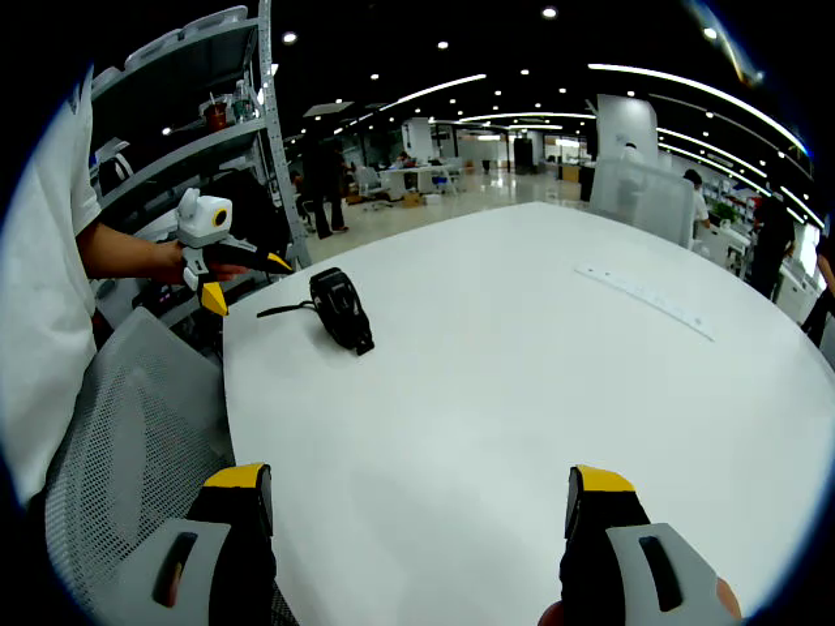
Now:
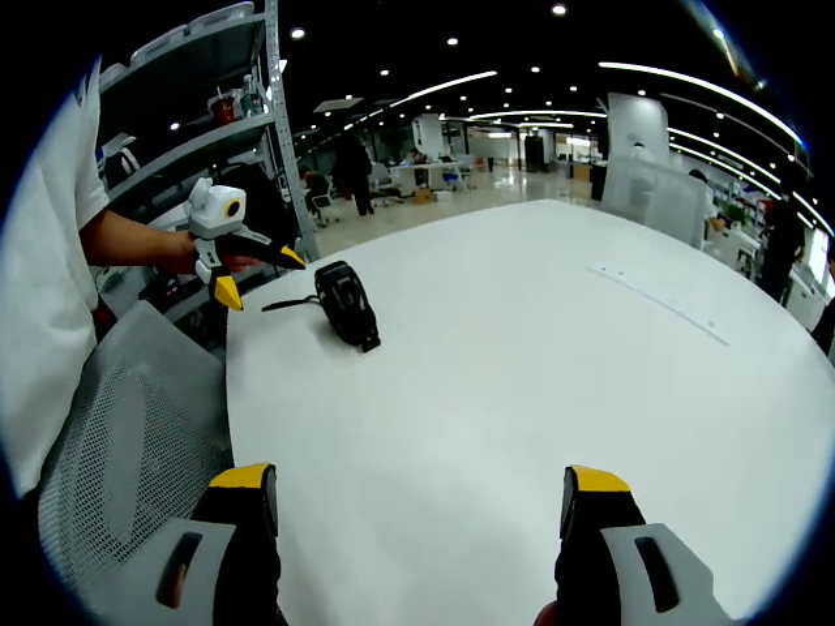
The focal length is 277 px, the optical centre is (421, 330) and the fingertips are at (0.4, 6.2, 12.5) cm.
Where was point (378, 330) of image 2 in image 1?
[371, 334]
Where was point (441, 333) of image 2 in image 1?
[433, 336]
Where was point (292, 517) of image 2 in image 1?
[287, 518]
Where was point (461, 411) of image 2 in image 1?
[453, 411]
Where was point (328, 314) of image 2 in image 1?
[323, 320]
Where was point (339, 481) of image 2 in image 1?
[334, 481]
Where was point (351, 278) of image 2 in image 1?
[345, 284]
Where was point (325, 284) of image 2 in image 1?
[320, 290]
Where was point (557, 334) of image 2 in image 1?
[546, 334]
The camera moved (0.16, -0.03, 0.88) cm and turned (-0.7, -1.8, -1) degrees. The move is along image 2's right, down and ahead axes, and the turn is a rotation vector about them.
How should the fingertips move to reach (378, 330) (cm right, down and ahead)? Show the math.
In image 1: (371, 334)
Lens distortion: small
Without the rotation = (371, 334) rotated by (0.7, 1.8, 1) degrees = (380, 330)
Parallax in x = 380 - 378 = 2 px, too small to triangulate
Depth: about 32.8 cm
Right of the camera = (x - centre x) * depth / focal length = (378 - 421) * 32.8 / 277 = -5.1 cm
Down from the camera = (y - centre y) * depth / focal length = (330 - 330) * 32.8 / 277 = 0.0 cm
Offset = (right, down, depth) - fingertips = (-5.1, 0.0, 32.8) - (0.4, 6.2, 12.5) = (-5.5, -6.2, 20.3) cm
If I closed now, would that point be between the fingertips? no
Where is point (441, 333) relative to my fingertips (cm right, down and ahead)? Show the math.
In image 1: (433, 336)
Lens distortion: small
Without the rotation = (433, 336) rotated by (0.7, 1.8, 1) degrees = (442, 333)
Parallax in x = 442 - 441 = 1 px, too small to triangulate
Depth: about 30.7 cm
Right of the camera = (x - centre x) * depth / focal length = (441 - 421) * 30.7 / 277 = 2.2 cm
Down from the camera = (y - centre y) * depth / focal length = (333 - 330) * 30.7 / 277 = 0.3 cm
Offset = (right, down, depth) - fingertips = (2.2, 0.3, 30.7) - (0.4, 6.2, 12.5) = (1.8, -5.9, 18.2) cm
If I closed now, would that point be between the fingertips? no
